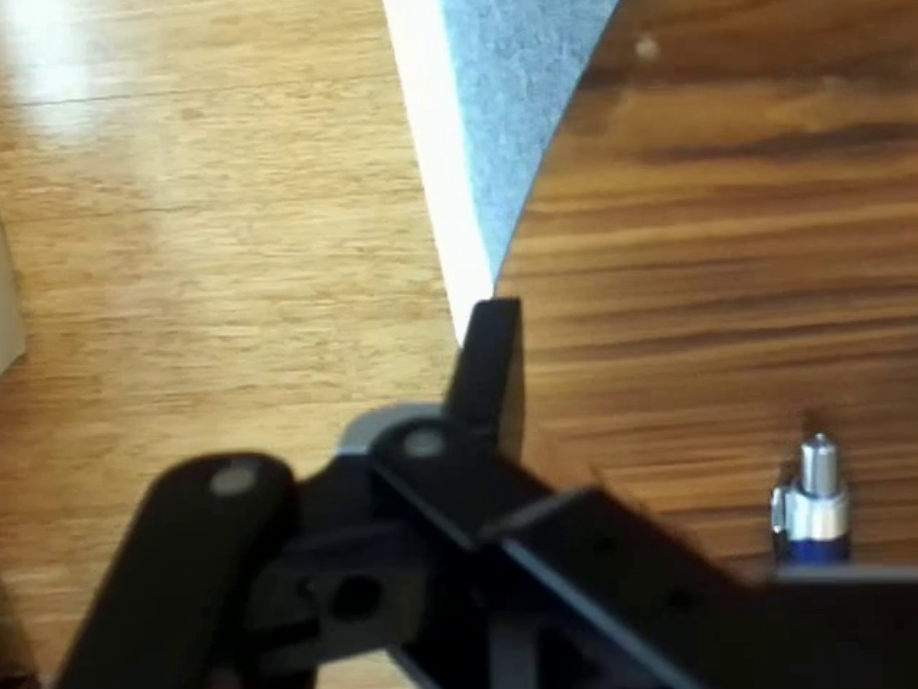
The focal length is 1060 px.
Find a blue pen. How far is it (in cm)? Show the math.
Position in the image: (813, 493)
Endpoints: (771, 499), (847, 499)
Span in pixels = 847 - 771 = 76 px
Physical span ≈ 1.6 cm
Distance from the camera = focal length * physical span / span in pixels = 1060 * 1.6 / 76 = 22.3 cm
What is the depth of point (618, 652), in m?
0.081
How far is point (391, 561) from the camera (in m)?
0.113
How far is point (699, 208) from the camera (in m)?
0.198
